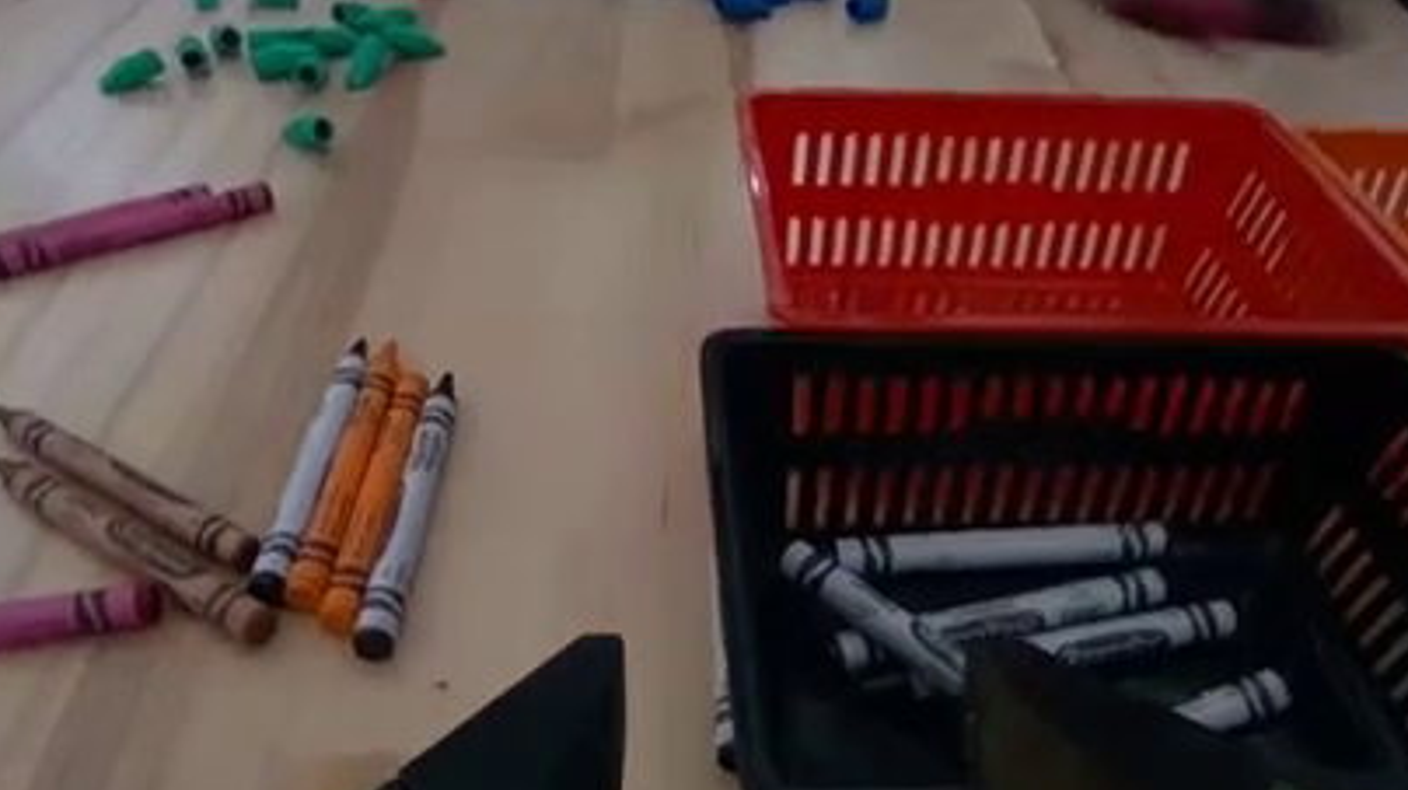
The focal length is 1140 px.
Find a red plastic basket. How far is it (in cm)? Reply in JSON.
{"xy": [959, 207], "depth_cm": 33.5}
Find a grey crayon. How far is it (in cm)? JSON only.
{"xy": [382, 609], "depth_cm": 23.9}
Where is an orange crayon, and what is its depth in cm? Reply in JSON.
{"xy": [382, 473], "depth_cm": 26.9}
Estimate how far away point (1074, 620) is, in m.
0.247
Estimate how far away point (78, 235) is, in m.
0.339
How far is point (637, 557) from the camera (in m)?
0.264
